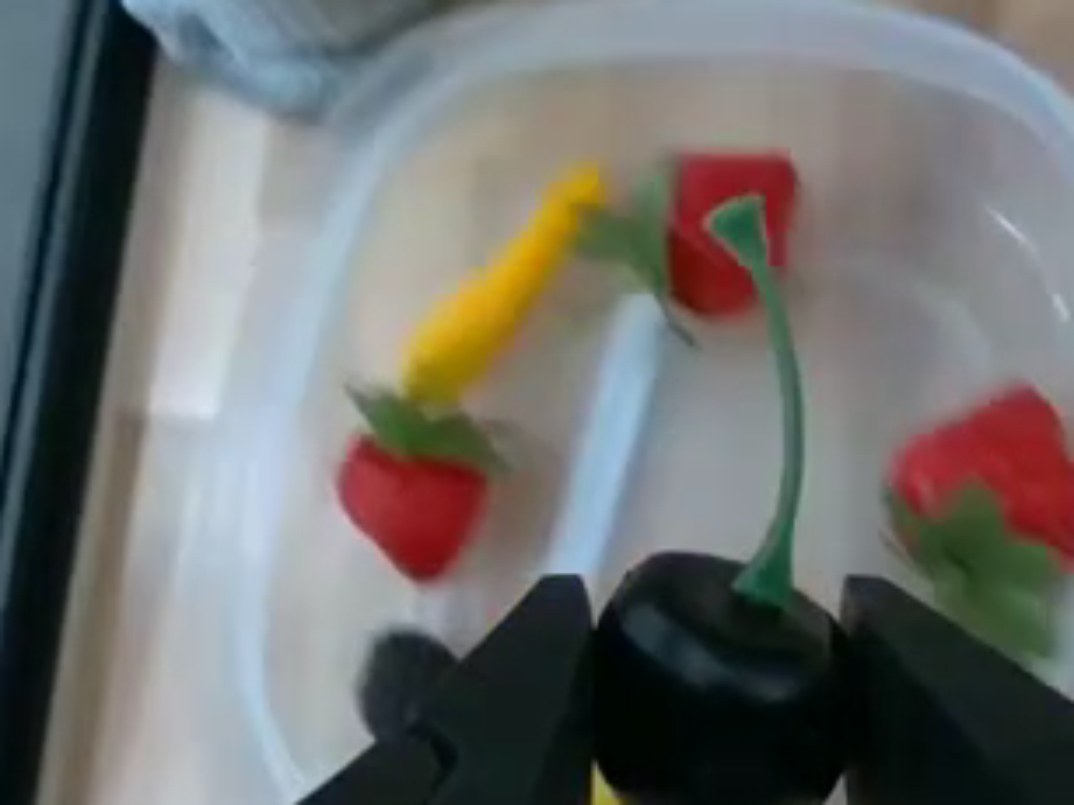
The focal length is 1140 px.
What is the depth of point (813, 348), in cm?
22.4
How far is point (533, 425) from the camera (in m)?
0.252
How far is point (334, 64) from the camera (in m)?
0.287
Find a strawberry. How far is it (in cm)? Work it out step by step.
Location: (984, 484)
Endpoints: (949, 423), (1049, 616)
Span in the image = √((1049 − 949)² + (616 − 423)²) = 217 px
True span ≈ 3.6 cm
Distance from the camera = focal length × true span / span in the image = 1140 × 3.6 / 217 = 18.9 cm
